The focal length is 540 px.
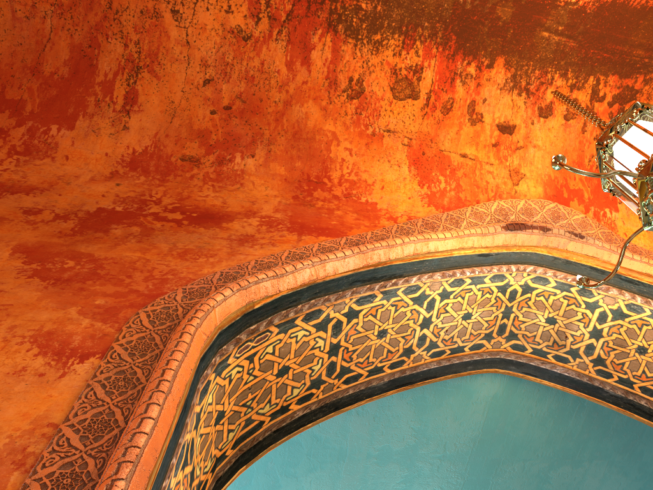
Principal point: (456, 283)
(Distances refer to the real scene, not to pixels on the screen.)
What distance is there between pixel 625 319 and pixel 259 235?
2.53m

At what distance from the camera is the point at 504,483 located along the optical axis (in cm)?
511

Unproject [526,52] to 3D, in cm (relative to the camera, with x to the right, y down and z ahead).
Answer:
(47, -167, 392)

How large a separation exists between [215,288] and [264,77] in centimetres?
185

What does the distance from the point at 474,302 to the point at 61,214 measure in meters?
2.43

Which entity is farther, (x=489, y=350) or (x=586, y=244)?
(x=489, y=350)

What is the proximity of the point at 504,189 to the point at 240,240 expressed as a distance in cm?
186

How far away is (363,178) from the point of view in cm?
364

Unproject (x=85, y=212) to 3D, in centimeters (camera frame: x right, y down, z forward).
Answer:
(-194, -37, 282)

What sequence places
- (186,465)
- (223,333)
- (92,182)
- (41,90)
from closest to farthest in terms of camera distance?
(186,465)
(223,333)
(92,182)
(41,90)

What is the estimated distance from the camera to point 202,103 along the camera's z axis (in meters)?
3.51

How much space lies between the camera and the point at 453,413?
4544mm

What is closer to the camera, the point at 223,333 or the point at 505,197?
the point at 223,333

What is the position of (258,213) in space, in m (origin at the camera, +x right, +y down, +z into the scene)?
(-1.19, -0.42, 3.22)

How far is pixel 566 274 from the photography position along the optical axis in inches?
152

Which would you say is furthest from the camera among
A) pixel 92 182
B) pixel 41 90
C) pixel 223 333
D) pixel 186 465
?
pixel 41 90

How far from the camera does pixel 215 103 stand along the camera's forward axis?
354 cm

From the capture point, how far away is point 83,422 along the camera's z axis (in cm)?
169

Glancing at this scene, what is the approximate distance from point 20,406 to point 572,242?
10.0ft

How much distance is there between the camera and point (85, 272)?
7.83ft

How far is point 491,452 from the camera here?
487 centimetres

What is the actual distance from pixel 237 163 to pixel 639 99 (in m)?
3.00

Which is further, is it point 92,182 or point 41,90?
point 41,90
